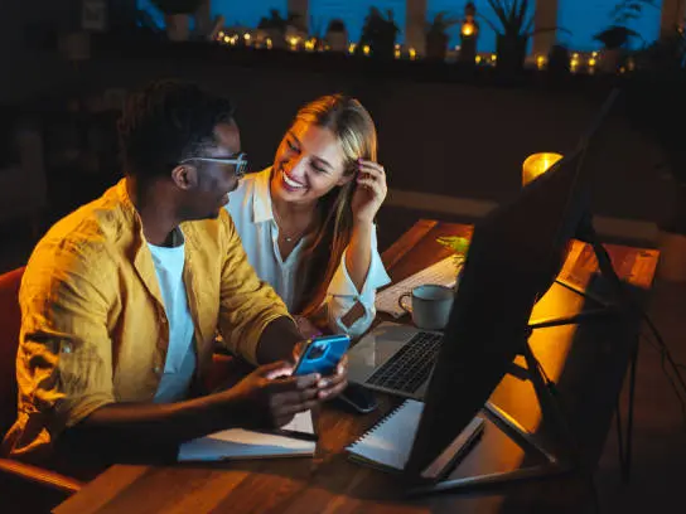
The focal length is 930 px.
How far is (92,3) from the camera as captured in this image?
18.4 feet

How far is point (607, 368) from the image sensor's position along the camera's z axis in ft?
6.03

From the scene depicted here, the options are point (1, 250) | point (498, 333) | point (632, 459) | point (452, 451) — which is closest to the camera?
point (498, 333)

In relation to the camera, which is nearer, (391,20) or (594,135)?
(594,135)

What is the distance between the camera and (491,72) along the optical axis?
4807 millimetres

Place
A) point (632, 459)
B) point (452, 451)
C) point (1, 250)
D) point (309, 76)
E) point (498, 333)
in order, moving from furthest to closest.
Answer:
point (309, 76)
point (1, 250)
point (632, 459)
point (452, 451)
point (498, 333)

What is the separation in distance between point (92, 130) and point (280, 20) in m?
1.23

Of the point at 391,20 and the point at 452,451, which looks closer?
the point at 452,451

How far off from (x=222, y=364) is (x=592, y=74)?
328 cm

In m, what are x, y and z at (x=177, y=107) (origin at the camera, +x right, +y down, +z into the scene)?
(-0.29, -0.26, 1.63)

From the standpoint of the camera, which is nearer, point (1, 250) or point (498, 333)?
point (498, 333)

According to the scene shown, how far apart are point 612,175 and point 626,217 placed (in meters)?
0.24

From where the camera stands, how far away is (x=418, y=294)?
201cm

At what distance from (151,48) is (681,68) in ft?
9.81

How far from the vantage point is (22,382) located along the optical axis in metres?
1.53

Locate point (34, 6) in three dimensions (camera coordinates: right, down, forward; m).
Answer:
(-1.86, -1.51, 5.63)

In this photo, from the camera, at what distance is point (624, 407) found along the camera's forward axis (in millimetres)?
3138

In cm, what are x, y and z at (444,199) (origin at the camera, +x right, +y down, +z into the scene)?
(58, -33, 536)

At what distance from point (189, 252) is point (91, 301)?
32cm

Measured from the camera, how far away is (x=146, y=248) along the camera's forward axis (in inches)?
65.0

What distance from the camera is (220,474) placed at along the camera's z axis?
1.40m

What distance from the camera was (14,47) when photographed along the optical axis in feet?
18.3

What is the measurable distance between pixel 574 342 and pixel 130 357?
0.92m
